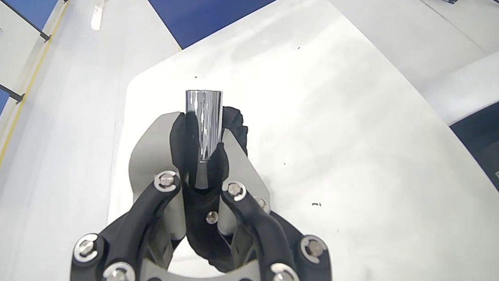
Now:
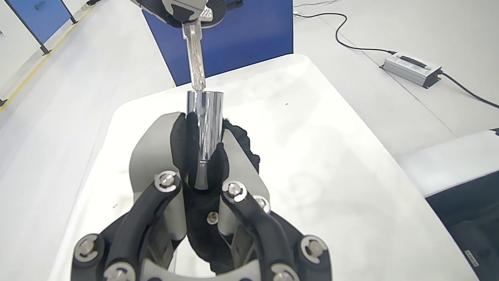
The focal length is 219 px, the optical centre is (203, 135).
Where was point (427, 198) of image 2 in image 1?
[453, 125]
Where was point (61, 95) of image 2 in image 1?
[72, 79]
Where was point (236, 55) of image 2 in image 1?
[239, 4]
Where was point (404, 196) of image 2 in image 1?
[426, 127]
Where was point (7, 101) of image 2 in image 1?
[25, 95]
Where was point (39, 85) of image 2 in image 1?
[49, 73]
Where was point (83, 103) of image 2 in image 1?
[95, 83]
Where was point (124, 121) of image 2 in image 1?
[138, 95]
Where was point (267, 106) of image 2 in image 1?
[278, 54]
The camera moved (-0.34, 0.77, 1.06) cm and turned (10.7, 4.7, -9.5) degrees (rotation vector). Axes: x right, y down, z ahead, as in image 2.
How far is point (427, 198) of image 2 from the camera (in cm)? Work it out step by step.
In image 1: (453, 125)
Lens distortion: too large to triangulate
Depth by eye ≈ 50.2 cm
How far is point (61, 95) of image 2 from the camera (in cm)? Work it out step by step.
In image 1: (72, 79)
Lens distortion: small
Without the rotation = (72, 79) rotated by (-10.7, -4.7, 9.5) degrees = (60, 97)
Shift in y = 97 - 95 = 2 px, too small to triangulate
Depth by eye ≈ 239.6 cm
